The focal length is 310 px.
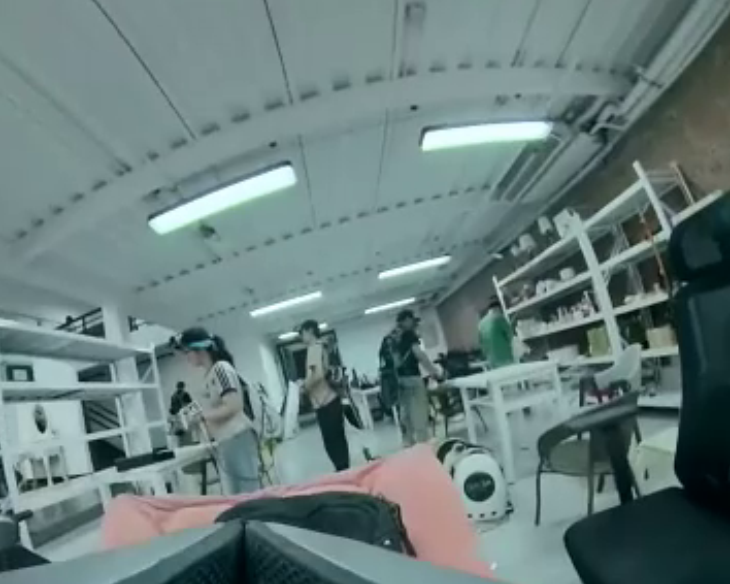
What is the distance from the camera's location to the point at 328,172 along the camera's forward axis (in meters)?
3.135

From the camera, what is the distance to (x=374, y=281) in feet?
19.889

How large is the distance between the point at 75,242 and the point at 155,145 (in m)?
1.450

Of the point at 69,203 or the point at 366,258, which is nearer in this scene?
the point at 69,203

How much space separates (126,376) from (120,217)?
1.949m

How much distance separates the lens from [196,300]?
15.643ft

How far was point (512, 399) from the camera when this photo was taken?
237.4cm

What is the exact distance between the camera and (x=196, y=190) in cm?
256.6

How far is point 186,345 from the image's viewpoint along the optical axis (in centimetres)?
175.7

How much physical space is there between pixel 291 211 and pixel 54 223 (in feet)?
7.956

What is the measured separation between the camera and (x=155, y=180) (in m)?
2.033

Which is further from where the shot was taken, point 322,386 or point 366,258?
point 366,258

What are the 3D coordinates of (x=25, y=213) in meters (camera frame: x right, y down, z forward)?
(-2.653, -0.896, 1.638)

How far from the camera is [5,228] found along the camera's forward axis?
157.9 centimetres

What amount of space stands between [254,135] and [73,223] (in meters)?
1.669

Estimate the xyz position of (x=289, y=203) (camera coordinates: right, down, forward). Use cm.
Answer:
(-76.1, -97.7, 336.8)

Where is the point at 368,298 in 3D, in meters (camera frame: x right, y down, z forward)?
(0.063, 0.112, 6.082)

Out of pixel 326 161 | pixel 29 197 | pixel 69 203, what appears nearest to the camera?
pixel 29 197

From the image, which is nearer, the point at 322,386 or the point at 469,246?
the point at 322,386

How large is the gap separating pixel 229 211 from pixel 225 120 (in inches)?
45.33

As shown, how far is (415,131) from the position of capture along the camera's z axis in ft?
9.785

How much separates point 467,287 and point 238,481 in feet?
17.380

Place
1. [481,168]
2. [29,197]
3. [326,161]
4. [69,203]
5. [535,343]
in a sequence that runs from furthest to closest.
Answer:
[535,343], [481,168], [326,161], [69,203], [29,197]
